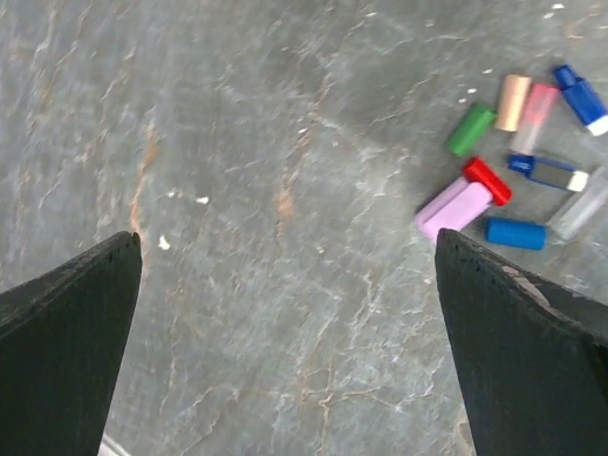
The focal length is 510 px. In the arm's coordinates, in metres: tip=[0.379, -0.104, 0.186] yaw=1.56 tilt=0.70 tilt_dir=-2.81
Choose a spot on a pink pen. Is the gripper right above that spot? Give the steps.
Pink pen: at (545, 93)
Spot straight below the gripper: (363, 144)
Gap right in the picture: about 0.099 m
Gap up in the picture: about 0.033 m
Picture right, in the arm's axes = (cos(yaw), sin(yaw)) = (cos(1.56), sin(1.56)) = (0.011, 1.000)
Picture up, in the arm's axes = (-sin(yaw), cos(yaw)) = (-1.000, 0.011)
Move = gap right * picture right + gap up * picture up = 0.099 * (0.011, 1.000) + 0.033 * (-1.000, 0.011) = (-0.032, 0.099) m
New position = tip + move = (0.379, -0.104) + (-0.032, 0.099) = (0.347, -0.005) m
Distance to move = sqrt((-0.032)^2 + 0.099^2) = 0.104 m
Lined up (within 0.02 m)? 0.104 >= 0.02, so no
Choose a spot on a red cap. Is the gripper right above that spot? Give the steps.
Red cap: at (479, 174)
Spot straight below the gripper: (363, 144)
Gap right in the picture: about 0.067 m
Gap up in the picture: about -0.013 m
Picture right, in the arm's axes = (cos(yaw), sin(yaw)) = (cos(1.56), sin(1.56)) = (0.011, 1.000)
Picture up, in the arm's axes = (-sin(yaw), cos(yaw)) = (-1.000, 0.011)
Move = gap right * picture right + gap up * picture up = 0.067 * (0.011, 1.000) + (-0.013) * (-1.000, 0.011) = (0.014, 0.067) m
New position = tip + move = (0.379, -0.104) + (0.014, 0.067) = (0.393, -0.037) m
Distance to move = sqrt(0.014^2 + 0.067^2) = 0.068 m
Lined up (within 0.02 m)? 0.068 >= 0.02, so no
